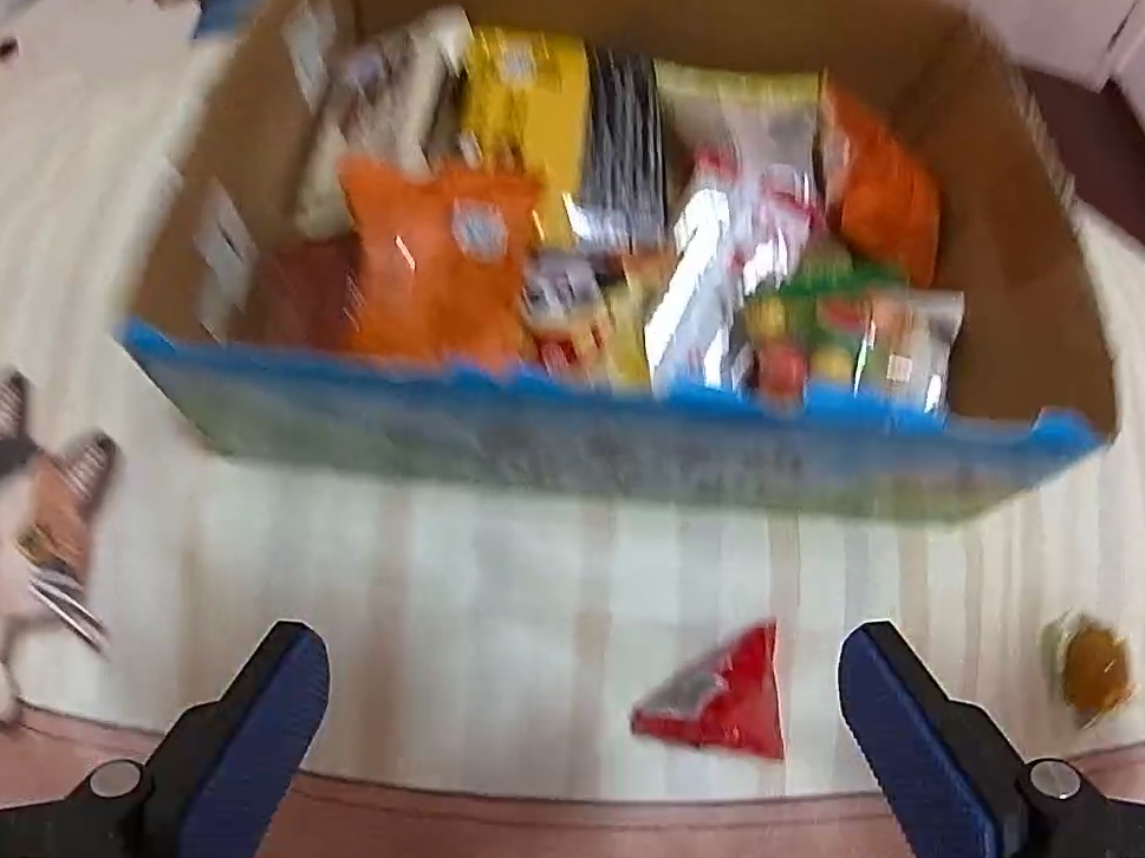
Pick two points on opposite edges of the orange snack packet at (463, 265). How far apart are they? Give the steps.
Physical span ≈ 5.8 cm
Edges: (360, 257), (524, 270)
Span in the image = √((524 − 360)² + (270 − 257)²) = 165 px
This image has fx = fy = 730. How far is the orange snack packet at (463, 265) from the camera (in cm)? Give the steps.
Distance from the camera = focal length × physical span ÷ span in the image = 730 × 5.8 ÷ 165 = 25.7 cm
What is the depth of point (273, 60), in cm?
25.5
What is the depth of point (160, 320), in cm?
19.7
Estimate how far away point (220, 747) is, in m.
0.075
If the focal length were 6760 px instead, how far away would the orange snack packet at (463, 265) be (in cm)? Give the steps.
Distance from the camera = focal length × physical span ÷ span in the image = 6760 × 5.8 ÷ 165 = 237.6 cm
